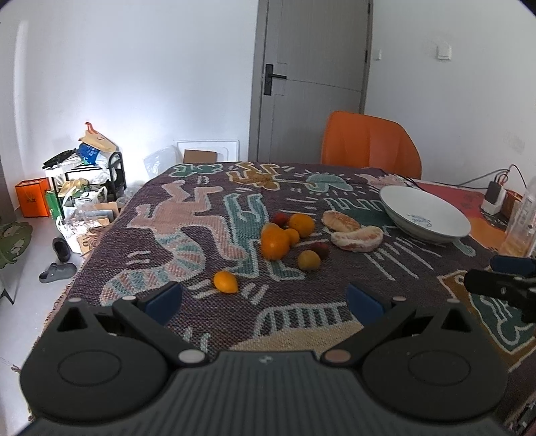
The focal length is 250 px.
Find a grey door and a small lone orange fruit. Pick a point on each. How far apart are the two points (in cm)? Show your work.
Grey door: pixel (311, 77), depth: about 155.5 cm
Small lone orange fruit: pixel (225, 282), depth: about 25.1 cm
Offset across the image: about 118.0 cm
Depth offset = 155.5 - 25.1 = 130.4 cm
Distance = sqrt(offset across the image^2 + depth offset^2) = sqrt(118.0^2 + 130.4^2) = 175.9 cm
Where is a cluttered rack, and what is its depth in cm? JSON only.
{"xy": [84, 178], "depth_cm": 151.0}
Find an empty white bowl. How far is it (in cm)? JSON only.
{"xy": [423, 213], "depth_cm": 45.3}
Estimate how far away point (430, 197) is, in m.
0.469
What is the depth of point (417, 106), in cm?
111.3
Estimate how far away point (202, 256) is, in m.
0.306
